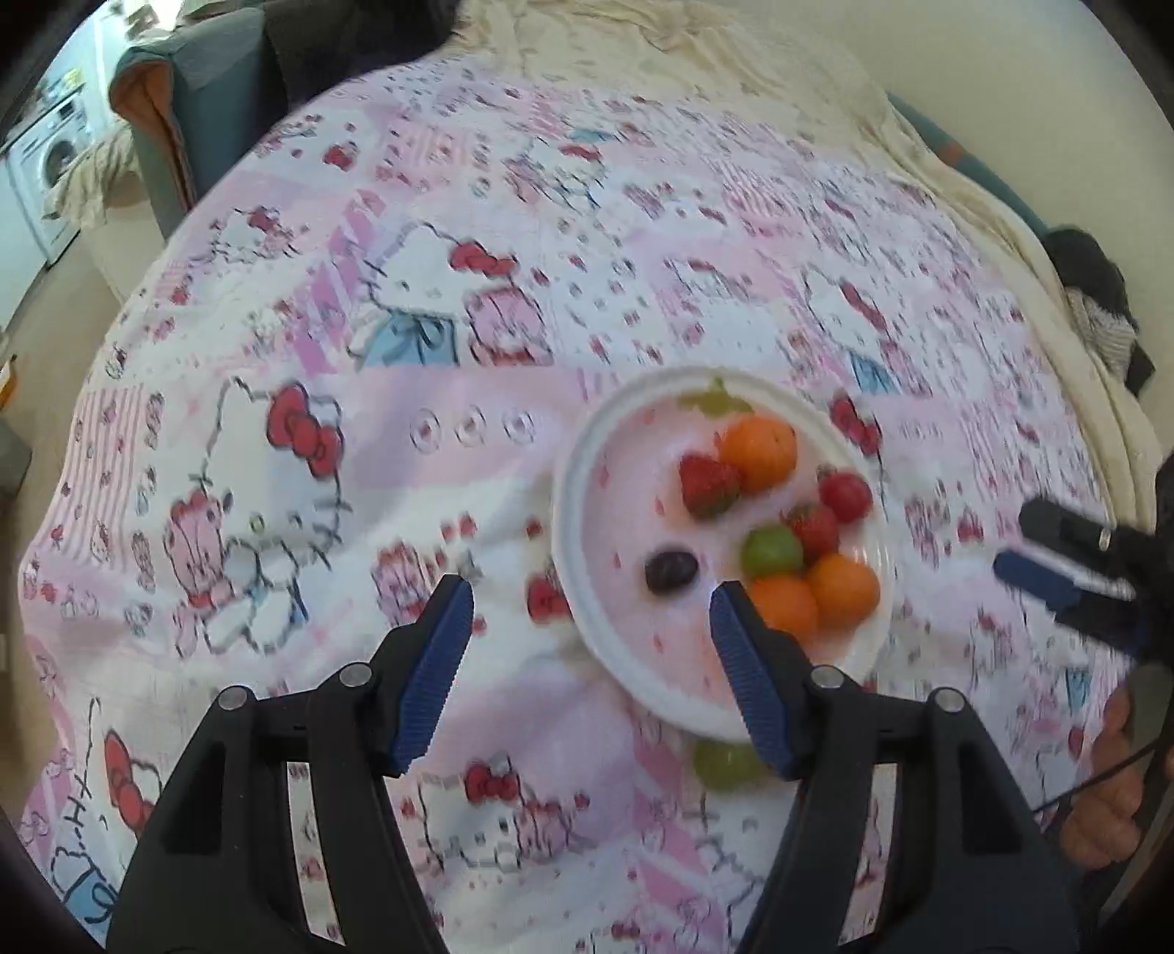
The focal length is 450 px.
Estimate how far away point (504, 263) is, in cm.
26.2
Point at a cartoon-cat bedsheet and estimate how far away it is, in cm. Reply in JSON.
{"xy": [336, 402], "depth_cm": 18.7}
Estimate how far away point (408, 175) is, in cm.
27.4
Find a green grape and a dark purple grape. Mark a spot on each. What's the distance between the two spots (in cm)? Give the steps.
Green grape: pixel (723, 766), depth ≈ 15.8 cm
Dark purple grape: pixel (670, 571), depth ≈ 20.1 cm
Difference in the image plane ≈ 8.3 cm
Depth difference = 20.1 - 15.8 = 4.3 cm
Total distance = √(difference in the image plane² + depth difference²) = √(8.3² + 4.3²) = 9.3 cm
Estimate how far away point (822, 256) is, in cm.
36.3
